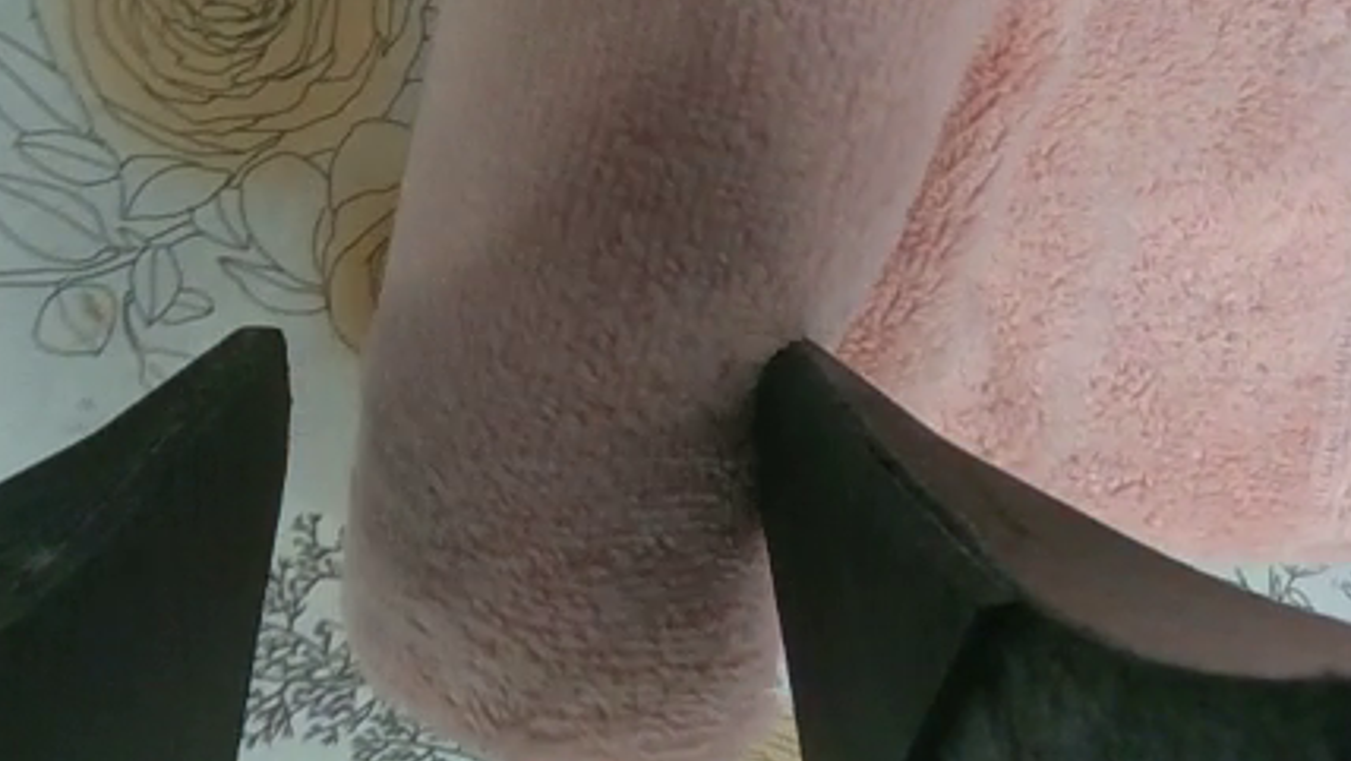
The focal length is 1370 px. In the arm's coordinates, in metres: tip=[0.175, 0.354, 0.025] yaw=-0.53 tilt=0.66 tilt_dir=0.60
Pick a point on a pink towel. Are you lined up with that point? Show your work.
Pink towel: at (1147, 11)
Going straight down, the gripper lands at: (515, 358)
Gap right in the picture ≈ 0.085 m
Gap up in the picture ≈ 0.033 m
Picture right, in the arm's axes = (cos(yaw), sin(yaw)) = (cos(-0.53), sin(-0.53)) = (0.863, -0.506)
Picture up, in the arm's axes = (-sin(yaw), cos(yaw)) = (0.506, 0.863)
Move = gap right × picture right + gap up × picture up = 0.085 × (0.863, -0.506) + 0.033 × (0.506, 0.863) = (0.090, -0.015) m
New position = tip + move = (0.175, 0.354) + (0.090, -0.015) = (0.265, 0.339) m
Length of the move = √(0.090² + (-0.015)²) = 0.091 m
Lined up (within 0.02 m)? 0.091 ≥ 0.02, so no
